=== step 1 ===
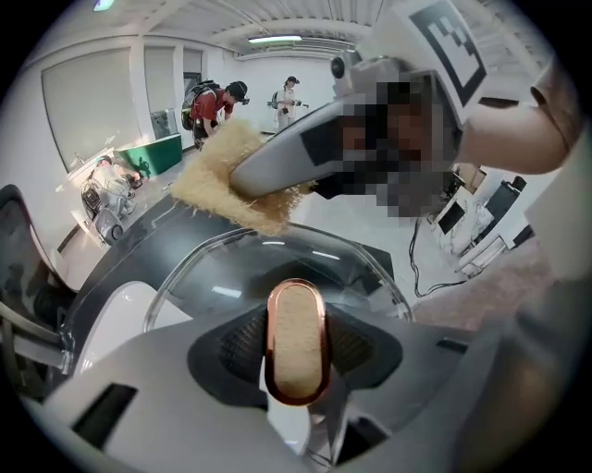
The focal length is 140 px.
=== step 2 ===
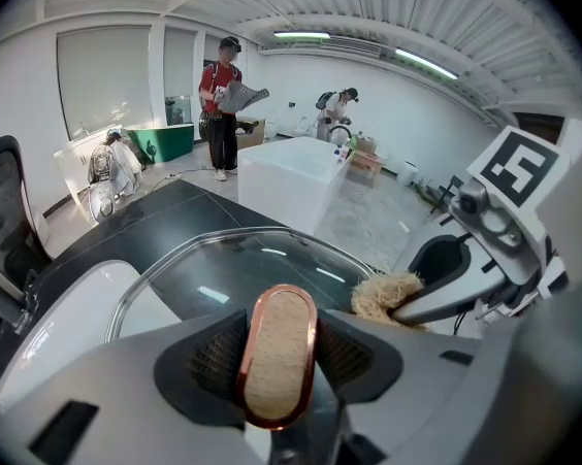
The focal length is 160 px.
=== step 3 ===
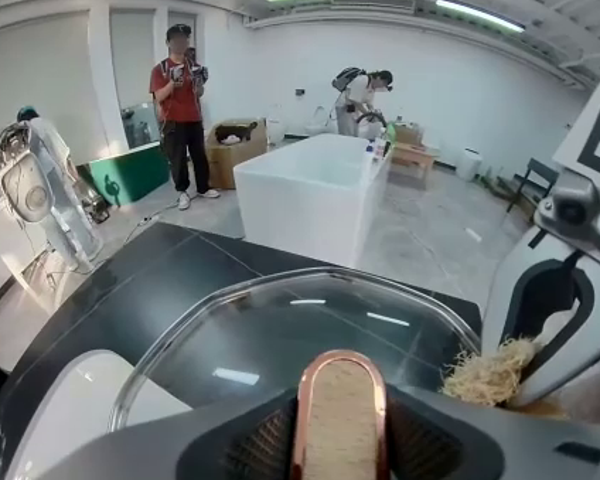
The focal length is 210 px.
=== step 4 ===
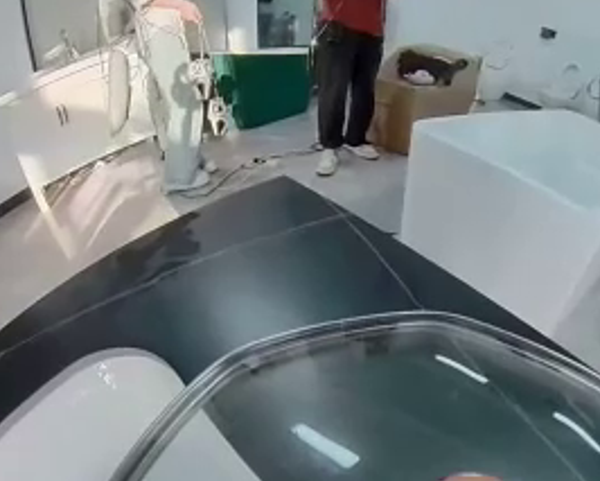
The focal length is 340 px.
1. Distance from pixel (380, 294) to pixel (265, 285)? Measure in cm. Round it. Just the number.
8
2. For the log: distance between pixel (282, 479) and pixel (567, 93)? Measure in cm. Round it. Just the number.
478
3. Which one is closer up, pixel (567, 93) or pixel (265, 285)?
pixel (265, 285)
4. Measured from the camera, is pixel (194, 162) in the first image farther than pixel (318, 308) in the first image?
yep
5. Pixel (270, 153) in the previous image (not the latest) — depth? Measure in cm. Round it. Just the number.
138
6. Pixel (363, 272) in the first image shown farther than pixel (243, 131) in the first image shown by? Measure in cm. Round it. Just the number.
8
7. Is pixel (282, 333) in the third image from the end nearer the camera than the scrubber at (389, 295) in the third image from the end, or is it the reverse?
pixel (282, 333) in the third image from the end
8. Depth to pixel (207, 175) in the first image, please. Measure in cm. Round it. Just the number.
10
